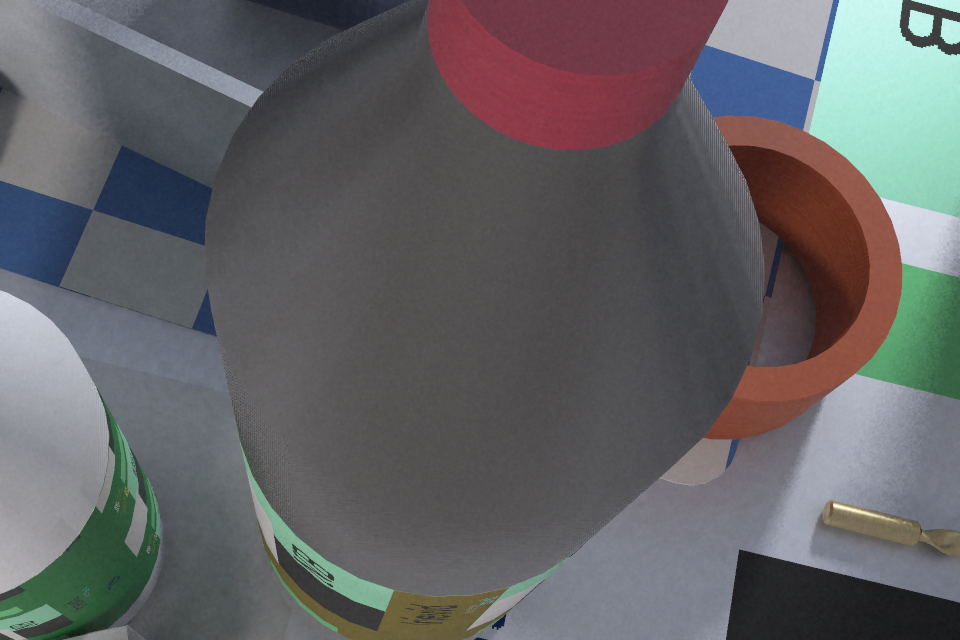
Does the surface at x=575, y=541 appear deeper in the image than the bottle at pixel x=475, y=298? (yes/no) yes
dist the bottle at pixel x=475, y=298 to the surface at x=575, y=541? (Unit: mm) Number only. 82
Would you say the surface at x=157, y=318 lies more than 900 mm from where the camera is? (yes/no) no
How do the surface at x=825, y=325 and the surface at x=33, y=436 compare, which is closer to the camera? surface at x=33, y=436
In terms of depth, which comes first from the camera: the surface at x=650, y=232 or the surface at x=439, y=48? surface at x=439, y=48
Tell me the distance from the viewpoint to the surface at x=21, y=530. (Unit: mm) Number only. 266
